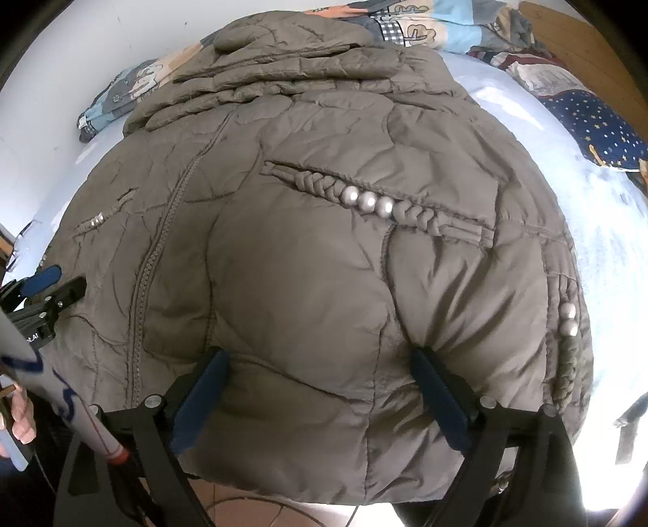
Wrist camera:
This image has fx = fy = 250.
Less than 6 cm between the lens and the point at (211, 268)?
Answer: No.
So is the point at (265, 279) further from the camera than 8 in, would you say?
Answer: No.
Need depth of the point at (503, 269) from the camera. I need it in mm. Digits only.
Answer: 95
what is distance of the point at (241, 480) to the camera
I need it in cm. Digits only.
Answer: 8.8
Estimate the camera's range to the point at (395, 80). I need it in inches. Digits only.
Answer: 7.3
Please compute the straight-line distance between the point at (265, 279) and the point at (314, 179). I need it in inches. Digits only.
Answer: 2.4
